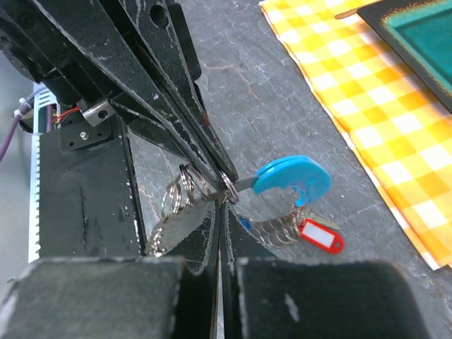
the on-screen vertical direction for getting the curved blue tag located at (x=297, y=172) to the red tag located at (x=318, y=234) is down
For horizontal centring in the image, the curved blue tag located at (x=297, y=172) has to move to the left.
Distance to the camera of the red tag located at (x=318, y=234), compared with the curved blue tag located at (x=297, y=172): farther.
